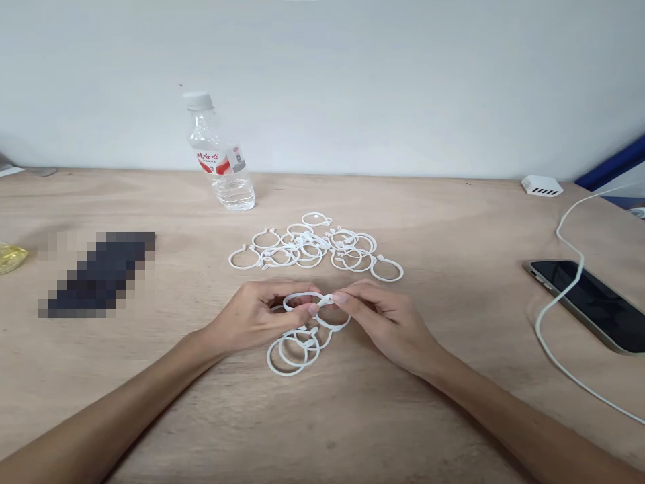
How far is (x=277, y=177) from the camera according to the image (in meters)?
0.508

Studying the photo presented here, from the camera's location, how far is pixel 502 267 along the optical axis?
345 millimetres

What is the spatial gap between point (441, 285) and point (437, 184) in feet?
1.170

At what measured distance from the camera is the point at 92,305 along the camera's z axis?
26.5cm

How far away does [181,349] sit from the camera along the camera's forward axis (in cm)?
17.9

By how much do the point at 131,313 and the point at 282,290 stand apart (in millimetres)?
204

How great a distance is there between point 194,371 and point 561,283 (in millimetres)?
510

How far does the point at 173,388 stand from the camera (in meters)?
0.164

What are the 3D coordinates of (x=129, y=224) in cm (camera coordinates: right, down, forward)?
(-34.9, -4.1, 34.1)

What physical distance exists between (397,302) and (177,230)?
0.373 m

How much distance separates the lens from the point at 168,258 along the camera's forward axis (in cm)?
30.3

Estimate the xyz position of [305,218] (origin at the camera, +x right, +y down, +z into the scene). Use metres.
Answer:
(-0.034, -0.059, 0.390)

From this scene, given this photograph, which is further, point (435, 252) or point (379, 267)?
point (435, 252)

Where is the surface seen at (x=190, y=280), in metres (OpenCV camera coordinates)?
(-0.187, 0.071, 0.277)

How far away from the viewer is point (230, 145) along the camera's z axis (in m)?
0.290

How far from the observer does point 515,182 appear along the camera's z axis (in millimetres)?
571

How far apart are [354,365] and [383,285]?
130 mm

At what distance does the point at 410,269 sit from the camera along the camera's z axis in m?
0.323

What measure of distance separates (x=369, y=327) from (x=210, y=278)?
22.4 centimetres
